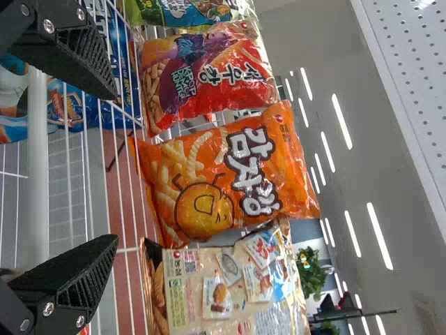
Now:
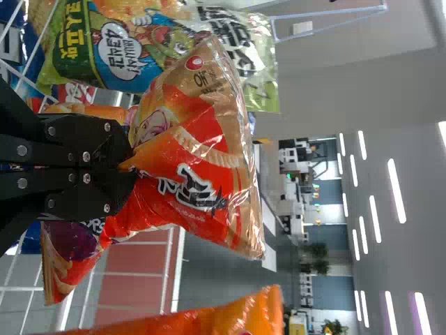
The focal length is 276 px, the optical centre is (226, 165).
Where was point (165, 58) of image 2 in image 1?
[198, 5]
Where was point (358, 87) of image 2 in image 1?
[297, 29]
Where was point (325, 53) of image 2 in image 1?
out of view
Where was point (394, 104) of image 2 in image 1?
[328, 40]
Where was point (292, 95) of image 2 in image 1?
hidden
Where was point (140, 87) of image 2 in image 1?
[186, 24]
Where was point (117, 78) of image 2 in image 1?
[175, 20]
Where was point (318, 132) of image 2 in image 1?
hidden
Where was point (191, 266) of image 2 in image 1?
hidden
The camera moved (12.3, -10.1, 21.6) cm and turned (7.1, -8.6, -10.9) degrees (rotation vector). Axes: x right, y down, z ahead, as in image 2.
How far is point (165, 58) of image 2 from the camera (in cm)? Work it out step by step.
In image 1: (198, 5)
Lens distortion: small
Corrected for the turn = (198, 5) rotated by (-7.1, 8.6, 10.9) degrees = (266, 49)
Parallax in x = 266 - 165 = 101 px
Pixels from centre = 266 - 226 = 40 px
Depth = (focal length × move right - pixels from centre × move ahead) / parallax = (276 × 12.3 - 40 × 21.6) / 101 = (3394.8 - 864) / 101 = 2530.8 / 101 = 25.1 cm
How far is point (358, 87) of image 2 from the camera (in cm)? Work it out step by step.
In image 1: (297, 29)
Lens distortion: small
Corrected for the turn = (297, 29) rotated by (-7.1, 8.6, 10.9) degrees = (360, 82)
Parallax in y = 82 - 87 = -5 px, too small to triangulate
Depth by eye ≈ 178.0 cm
